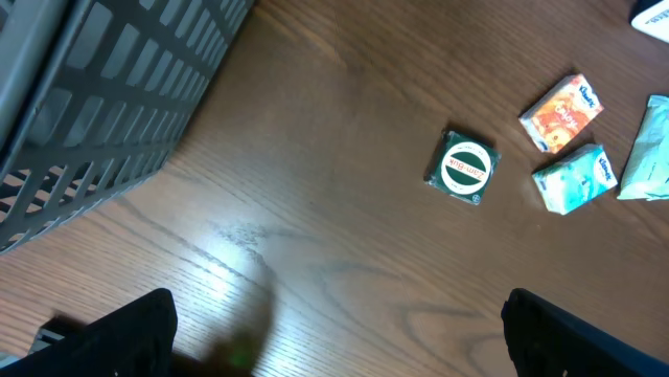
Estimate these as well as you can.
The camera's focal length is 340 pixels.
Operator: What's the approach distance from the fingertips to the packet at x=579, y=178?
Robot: Approximately 26.5 centimeters.
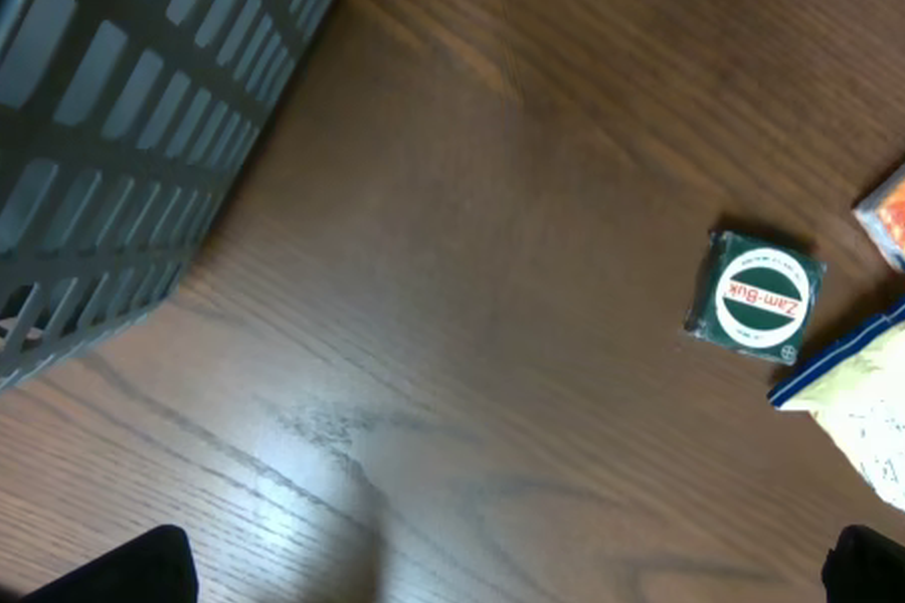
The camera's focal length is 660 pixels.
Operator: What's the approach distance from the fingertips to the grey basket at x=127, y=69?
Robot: Approximately 11.2 centimeters.
